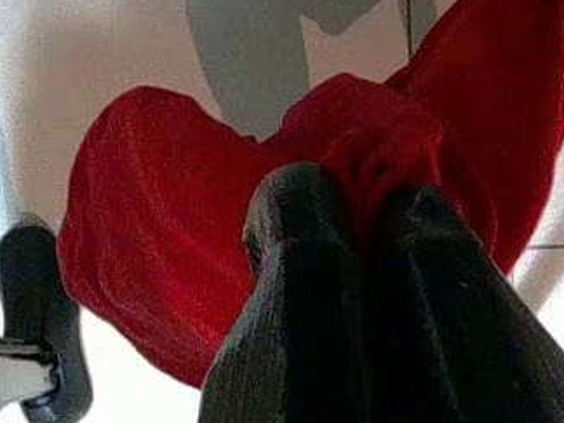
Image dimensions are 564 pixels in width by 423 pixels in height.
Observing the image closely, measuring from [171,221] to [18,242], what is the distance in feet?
1.76

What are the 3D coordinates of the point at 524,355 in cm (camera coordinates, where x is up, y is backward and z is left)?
(-1.3, -6.3, -2.2)

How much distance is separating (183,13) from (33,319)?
30.3 centimetres

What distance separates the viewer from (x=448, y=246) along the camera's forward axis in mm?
73

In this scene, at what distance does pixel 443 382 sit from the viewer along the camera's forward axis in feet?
0.20

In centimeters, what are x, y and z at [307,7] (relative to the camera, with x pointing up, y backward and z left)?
(17.2, -57.7, -2.1)

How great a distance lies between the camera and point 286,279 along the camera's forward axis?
6.9 cm

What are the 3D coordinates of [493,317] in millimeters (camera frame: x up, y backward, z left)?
(-10, -65, -20)

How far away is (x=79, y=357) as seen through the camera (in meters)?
0.65

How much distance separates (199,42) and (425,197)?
0.54 m

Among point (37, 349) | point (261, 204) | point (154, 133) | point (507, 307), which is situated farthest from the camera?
point (37, 349)

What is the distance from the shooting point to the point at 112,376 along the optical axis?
659mm

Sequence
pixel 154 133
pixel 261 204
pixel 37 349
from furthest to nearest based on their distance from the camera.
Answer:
1. pixel 37 349
2. pixel 154 133
3. pixel 261 204

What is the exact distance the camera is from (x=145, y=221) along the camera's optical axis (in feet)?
0.55

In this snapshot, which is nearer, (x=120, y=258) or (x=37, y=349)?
(x=120, y=258)

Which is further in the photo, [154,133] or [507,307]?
[154,133]

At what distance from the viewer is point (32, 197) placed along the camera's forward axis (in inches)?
25.57

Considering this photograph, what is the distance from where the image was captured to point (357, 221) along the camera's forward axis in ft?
0.28

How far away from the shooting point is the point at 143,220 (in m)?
0.17

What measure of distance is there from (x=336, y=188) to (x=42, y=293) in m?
0.59

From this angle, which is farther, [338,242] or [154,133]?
[154,133]

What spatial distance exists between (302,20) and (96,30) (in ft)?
0.60

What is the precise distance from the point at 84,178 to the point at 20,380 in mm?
414
